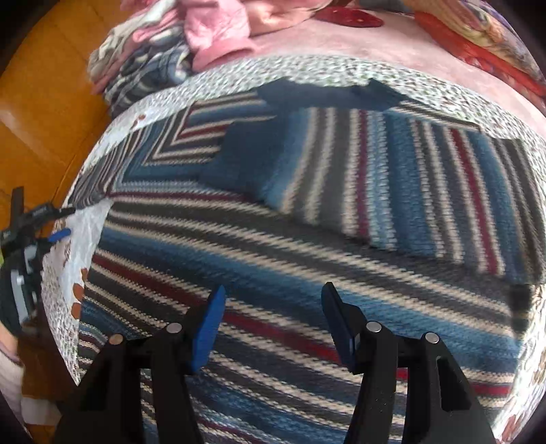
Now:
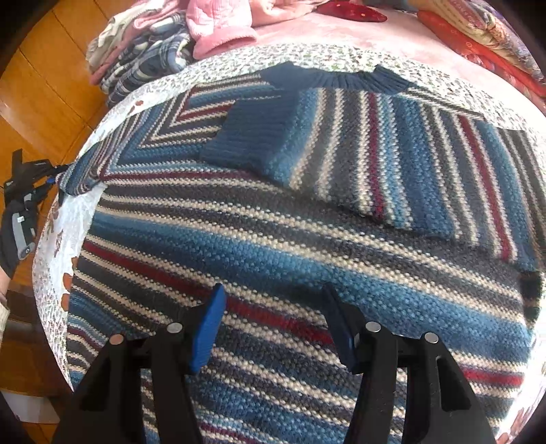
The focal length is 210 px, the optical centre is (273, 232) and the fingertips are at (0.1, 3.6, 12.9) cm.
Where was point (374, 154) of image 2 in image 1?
[363, 176]
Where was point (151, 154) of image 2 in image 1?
[154, 173]
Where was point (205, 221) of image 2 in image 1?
[206, 242]
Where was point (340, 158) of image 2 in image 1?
[329, 182]
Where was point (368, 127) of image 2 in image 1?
[358, 148]
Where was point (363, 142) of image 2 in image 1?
[352, 164]
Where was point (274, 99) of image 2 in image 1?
[269, 120]
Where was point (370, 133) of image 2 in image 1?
[360, 154]
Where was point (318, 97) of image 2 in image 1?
[311, 118]
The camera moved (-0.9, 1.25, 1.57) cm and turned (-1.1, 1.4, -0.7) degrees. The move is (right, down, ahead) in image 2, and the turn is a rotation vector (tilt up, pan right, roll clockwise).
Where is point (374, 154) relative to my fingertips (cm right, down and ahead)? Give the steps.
In image 1: (363, 176)
Lens distortion: too large to triangulate
Depth by eye ~ 14.2 cm
Right of the camera ~ 7.9 cm
Down from the camera ~ -6.1 cm
From the fingertips = (right, down, depth) - fingertips = (7.9, -6.1, 14.2) - (0.1, 3.6, 12.9) = (7.8, -9.7, 1.3) cm
If I closed now, would that point be between the fingertips? no
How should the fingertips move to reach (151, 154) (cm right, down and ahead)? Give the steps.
In image 1: (154, 173)
Lens distortion: too large to triangulate
Depth by eye ~ 21.9 cm
Right of the camera ~ -15.4 cm
Down from the camera ~ -9.8 cm
From the fingertips = (right, down, depth) - fingertips = (-15.4, -9.8, 21.9) - (0.1, 3.6, 12.9) = (-15.5, -13.4, 9.0) cm
If I closed now, would that point be between the fingertips? no
